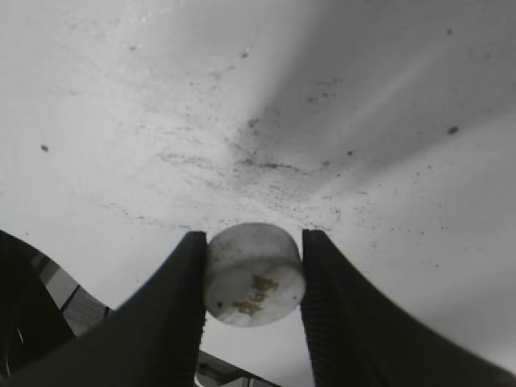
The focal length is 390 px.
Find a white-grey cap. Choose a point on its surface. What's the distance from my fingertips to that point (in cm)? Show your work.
Where the fingertips would meet: at (256, 261), depth ~ 12.1 cm
White-grey cap: at (254, 278), depth ~ 10.3 cm
Forward = object depth - fingertip depth = 10.3 - 12.1 = -1.8 cm
Right of the fingertips ~ 0.0 cm
Down from the fingertips ~ 0.0 cm
Total distance = sqrt(forward**2 + right**2 + down**2) = sqrt((-1.8)**2 + 0.0**2 + 0.0**2) = 1.8 cm
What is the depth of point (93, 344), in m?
0.07
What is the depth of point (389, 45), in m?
0.10
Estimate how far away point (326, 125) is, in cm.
12.1
